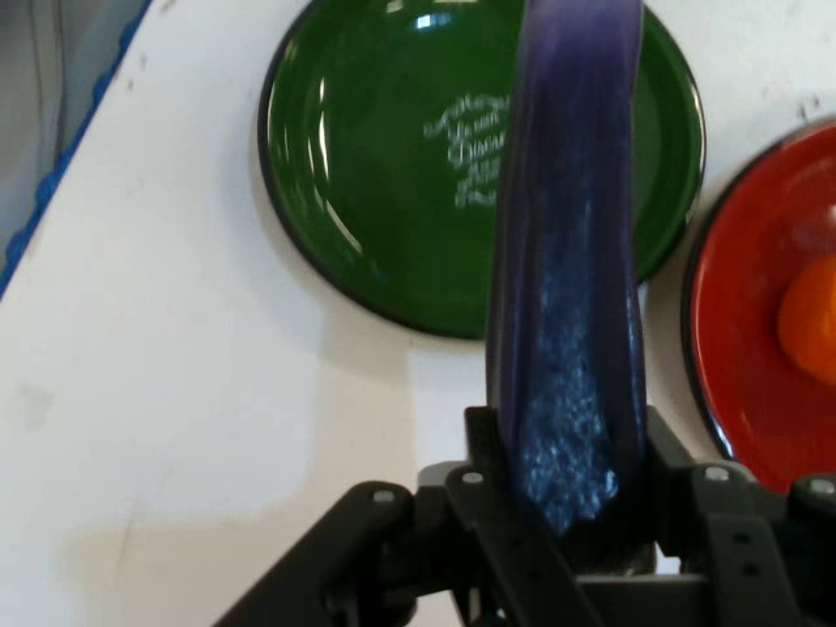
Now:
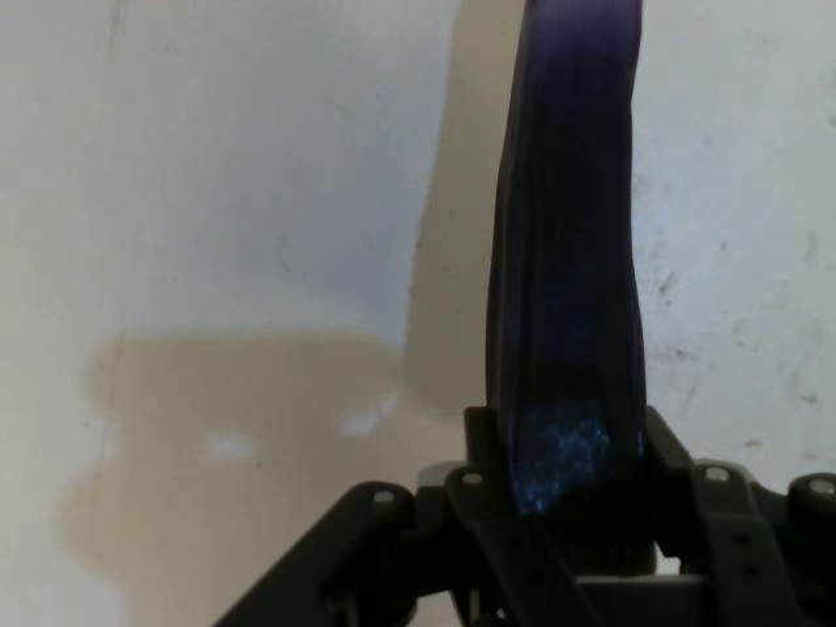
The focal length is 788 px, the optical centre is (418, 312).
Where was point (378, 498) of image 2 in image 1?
on the gripper
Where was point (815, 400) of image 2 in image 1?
out of view
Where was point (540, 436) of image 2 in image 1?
moved
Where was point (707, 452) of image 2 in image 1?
out of view
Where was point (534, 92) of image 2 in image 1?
moved
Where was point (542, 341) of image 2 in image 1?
moved
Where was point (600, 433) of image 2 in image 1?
moved
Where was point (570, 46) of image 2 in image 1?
moved
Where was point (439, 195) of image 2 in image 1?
out of view
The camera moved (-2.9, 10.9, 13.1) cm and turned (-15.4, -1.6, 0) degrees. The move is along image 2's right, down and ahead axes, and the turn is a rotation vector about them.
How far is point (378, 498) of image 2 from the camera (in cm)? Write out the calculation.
Same point in image 1: it moves with the camera, so can't triangulate
Estimated depth ≈ 13.2 cm
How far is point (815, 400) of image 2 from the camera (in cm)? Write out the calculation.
Same point in image 1: out of view, so can't triangulate
Estimated depth ≈ 26.2 cm
